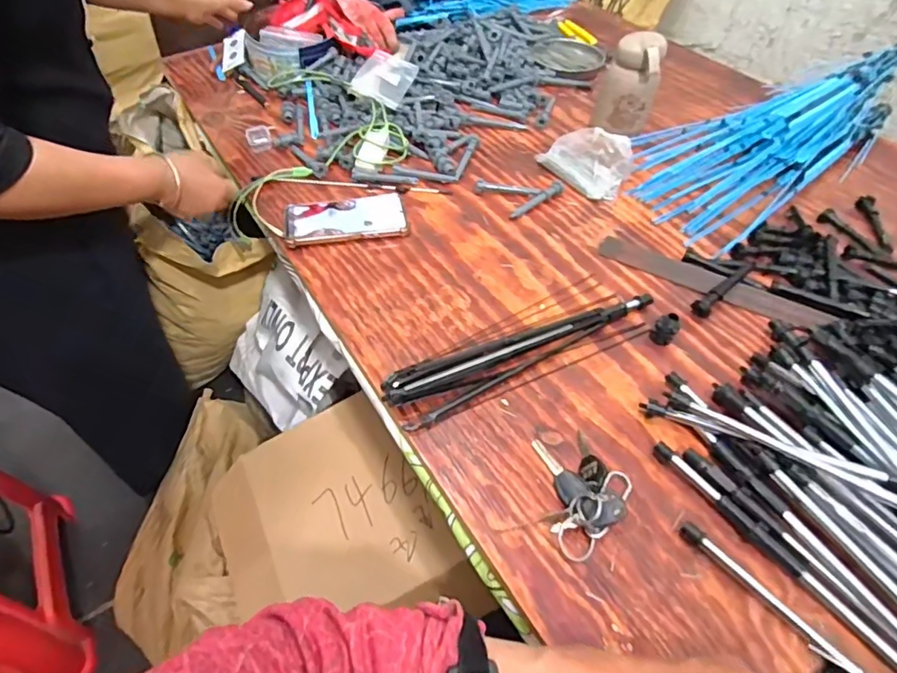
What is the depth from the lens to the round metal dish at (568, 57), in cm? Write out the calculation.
Edges: (531, 47), (602, 67)
Real size across the line of sight ≈ 13.8 cm
Apparent size = sqrt((602 - 531)^2 + (67 - 47)^2) = 74 px
Focal length ≈ 550 px
Depth = focal length * real size / apparent size = 550 * 13.8 / 74 = 102.6 cm
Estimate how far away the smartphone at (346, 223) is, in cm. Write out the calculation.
Edges: (285, 226), (404, 213)
Real size across the line of sight ≈ 16.2 cm
Apparent size = sqrt((404 - 285)^2 + (226 - 213)^2) = 120 px
Depth = focal length * real size / apparent size = 550 * 16.2 / 120 = 74.2 cm
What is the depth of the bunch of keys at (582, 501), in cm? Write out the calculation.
Edges: (584, 452), (584, 562)
Real size across the line of sight ≈ 9.8 cm
Apparent size = 562 - 452 = 110 px
Depth = focal length * real size / apparent size = 550 * 9.8 / 110 = 49.0 cm
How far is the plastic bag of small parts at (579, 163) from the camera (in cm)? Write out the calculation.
Edges: (552, 143), (619, 190)
Real size across the line of sight ≈ 11.5 cm
Apparent size = sqrt((619 - 552)^2 + (190 - 143)^2) = 82 px
Depth = focal length * real size / apparent size = 550 * 11.5 / 82 = 77.1 cm
